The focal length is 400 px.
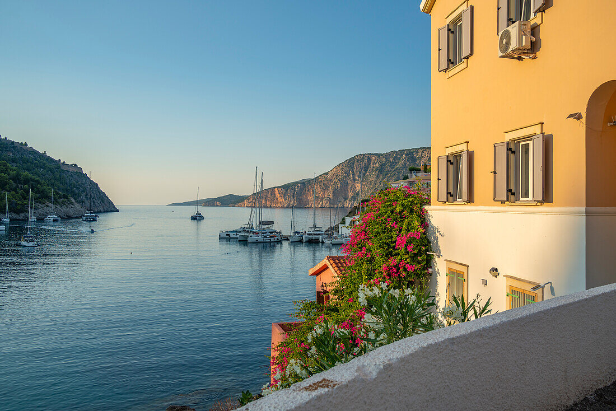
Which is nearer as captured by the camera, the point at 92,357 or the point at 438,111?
the point at 438,111

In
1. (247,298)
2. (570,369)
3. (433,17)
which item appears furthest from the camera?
(247,298)

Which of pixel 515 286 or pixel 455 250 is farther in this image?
pixel 455 250

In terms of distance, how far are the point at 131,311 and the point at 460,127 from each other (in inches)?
1397

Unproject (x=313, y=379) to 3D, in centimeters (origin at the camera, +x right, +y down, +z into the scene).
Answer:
(3, 92, 212)

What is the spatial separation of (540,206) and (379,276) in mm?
5180

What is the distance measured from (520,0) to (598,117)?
2923 mm

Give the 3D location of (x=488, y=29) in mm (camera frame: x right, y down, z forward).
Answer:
(3794, -3712, 8477)

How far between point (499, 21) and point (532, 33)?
0.96m

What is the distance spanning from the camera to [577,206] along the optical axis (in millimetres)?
6117

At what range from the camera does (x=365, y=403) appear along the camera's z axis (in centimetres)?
212

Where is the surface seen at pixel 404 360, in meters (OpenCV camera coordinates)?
(0.54, 0.87, 2.26)

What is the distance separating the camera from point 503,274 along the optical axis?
7703mm

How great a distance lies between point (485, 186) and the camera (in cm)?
854

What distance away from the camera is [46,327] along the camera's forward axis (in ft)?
105

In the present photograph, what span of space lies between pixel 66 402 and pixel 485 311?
75.1 ft

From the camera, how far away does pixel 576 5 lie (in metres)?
6.09

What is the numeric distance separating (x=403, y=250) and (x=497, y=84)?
470 cm

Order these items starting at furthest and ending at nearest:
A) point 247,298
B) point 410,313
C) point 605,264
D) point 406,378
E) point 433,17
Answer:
point 247,298 → point 433,17 → point 605,264 → point 410,313 → point 406,378

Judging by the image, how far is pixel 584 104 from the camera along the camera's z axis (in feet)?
19.5

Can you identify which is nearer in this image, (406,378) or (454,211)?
(406,378)

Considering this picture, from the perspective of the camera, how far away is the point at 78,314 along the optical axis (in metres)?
36.1

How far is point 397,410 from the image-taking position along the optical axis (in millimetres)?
2242
